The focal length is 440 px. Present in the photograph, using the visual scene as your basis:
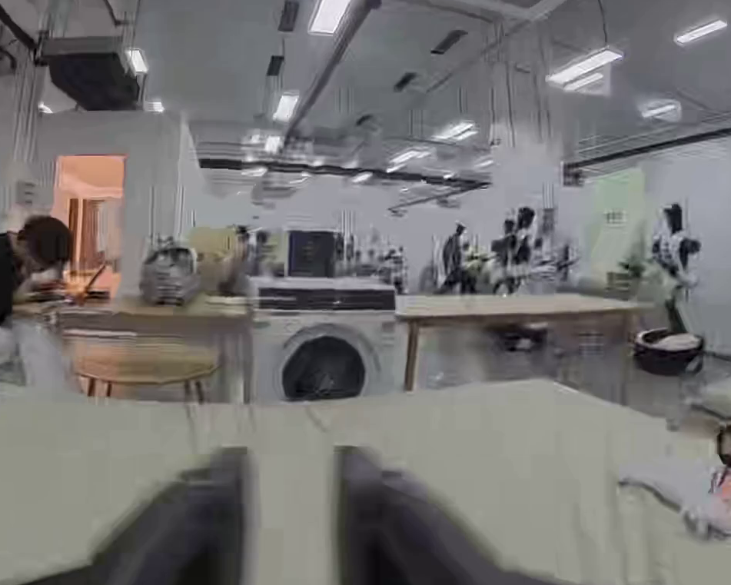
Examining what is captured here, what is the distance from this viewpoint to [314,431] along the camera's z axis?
3.240 ft

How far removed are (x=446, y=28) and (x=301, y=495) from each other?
8487 millimetres

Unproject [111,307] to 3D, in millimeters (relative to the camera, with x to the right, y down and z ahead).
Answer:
(-1035, 75, 1596)

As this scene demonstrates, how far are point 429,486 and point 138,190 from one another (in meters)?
6.378

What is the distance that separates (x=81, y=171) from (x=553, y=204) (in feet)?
25.418

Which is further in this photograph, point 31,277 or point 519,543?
point 31,277

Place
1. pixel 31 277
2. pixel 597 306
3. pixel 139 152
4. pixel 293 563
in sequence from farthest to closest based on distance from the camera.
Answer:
1. pixel 139 152
2. pixel 597 306
3. pixel 31 277
4. pixel 293 563

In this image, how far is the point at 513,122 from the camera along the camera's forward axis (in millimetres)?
6850

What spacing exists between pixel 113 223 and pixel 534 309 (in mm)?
6032

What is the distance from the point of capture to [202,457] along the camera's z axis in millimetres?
783

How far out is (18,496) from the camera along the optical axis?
49.2 centimetres

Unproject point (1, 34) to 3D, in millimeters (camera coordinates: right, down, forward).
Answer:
(-4668, -3409, 3676)

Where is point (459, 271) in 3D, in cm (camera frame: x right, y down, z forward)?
(159.4, -33.5, 736.4)

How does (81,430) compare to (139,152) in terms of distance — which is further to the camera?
(139,152)

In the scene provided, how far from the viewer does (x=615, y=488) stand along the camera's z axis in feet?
2.327

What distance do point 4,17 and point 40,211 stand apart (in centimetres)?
313.0

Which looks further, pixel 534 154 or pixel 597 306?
pixel 534 154

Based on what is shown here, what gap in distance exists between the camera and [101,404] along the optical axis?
3.146 feet

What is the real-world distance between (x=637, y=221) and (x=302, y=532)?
5.366m

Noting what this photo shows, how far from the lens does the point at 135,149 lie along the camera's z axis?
224.85 inches

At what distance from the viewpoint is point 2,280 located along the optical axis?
135.2cm

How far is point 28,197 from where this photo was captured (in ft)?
16.446

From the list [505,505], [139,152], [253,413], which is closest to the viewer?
[505,505]
